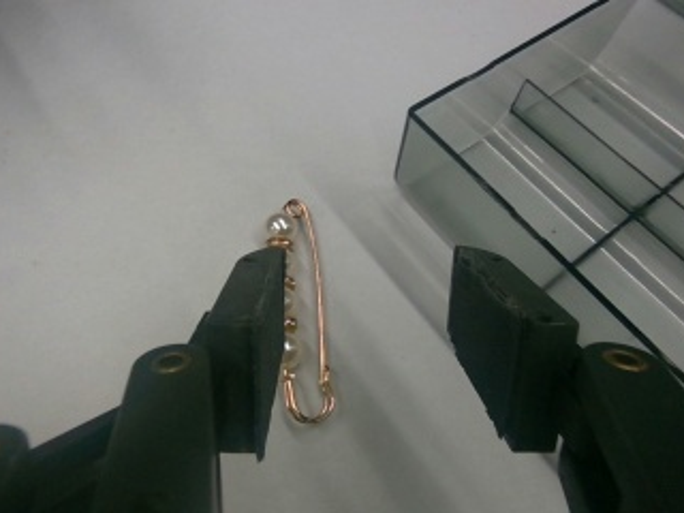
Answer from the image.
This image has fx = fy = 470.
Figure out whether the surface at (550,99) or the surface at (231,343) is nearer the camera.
The surface at (231,343).
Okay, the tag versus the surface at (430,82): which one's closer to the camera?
No tag in this image.
